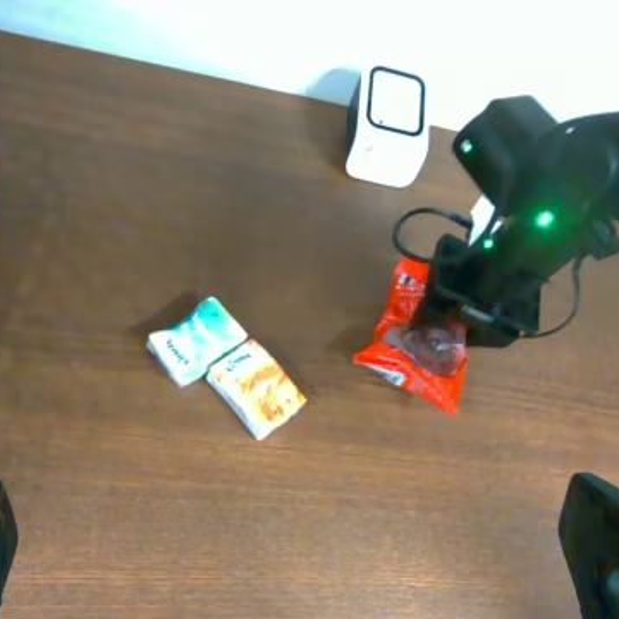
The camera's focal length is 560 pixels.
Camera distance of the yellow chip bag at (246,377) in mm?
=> The yellow chip bag at (246,377) has a depth from the camera of 484 mm.
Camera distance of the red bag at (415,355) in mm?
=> The red bag at (415,355) has a depth from the camera of 511 mm.
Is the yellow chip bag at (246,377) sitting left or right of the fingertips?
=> Horizontally, the yellow chip bag at (246,377) is offset from the gripper to the left.
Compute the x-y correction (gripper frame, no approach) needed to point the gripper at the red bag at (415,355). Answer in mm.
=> In the gripper's own frame, pointing the fingers straight at the red bag at (415,355) calls for a shift of 112 mm to the right and 189 mm down.
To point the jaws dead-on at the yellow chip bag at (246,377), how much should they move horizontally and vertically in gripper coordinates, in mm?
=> The sideways and vertical offset from the gripper's axis to the yellow chip bag at (246,377) is 40 mm to the left and 193 mm down.
